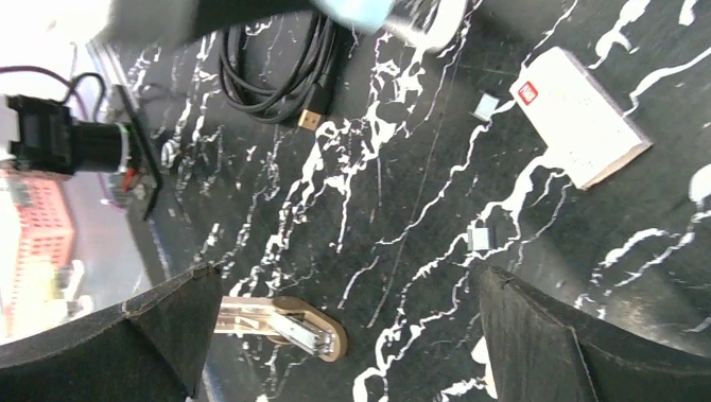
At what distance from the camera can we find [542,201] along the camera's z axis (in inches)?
8.47

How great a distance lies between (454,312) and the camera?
0.250 metres

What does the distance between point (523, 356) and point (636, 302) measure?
0.374ft

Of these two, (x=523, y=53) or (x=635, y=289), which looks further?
(x=523, y=53)

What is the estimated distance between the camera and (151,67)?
0.557 metres

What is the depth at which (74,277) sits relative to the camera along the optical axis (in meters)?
0.825

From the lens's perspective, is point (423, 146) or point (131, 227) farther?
point (131, 227)

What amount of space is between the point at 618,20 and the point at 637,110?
0.130 feet

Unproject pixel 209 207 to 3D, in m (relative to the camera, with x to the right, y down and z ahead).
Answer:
(-0.142, 0.007, 0.453)

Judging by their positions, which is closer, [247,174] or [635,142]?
[635,142]

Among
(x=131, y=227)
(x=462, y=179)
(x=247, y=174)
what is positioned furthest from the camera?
(x=131, y=227)

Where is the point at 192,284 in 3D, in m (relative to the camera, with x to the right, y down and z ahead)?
(-0.045, 0.023, 0.127)

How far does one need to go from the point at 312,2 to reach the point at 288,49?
0.472 feet

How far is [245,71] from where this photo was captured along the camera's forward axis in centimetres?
40.4

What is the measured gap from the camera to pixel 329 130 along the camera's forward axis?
0.325 metres

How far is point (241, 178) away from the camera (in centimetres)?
40.9

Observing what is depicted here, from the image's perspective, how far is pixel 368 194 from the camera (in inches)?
11.73

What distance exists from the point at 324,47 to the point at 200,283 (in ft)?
0.708

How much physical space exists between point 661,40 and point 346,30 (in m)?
0.190

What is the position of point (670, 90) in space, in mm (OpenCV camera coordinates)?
(125, -44, 178)

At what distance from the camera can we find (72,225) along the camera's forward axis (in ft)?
2.732

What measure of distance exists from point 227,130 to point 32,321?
68.7 cm

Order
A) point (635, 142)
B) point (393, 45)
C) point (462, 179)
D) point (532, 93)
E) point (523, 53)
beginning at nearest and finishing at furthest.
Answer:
point (635, 142)
point (532, 93)
point (523, 53)
point (462, 179)
point (393, 45)
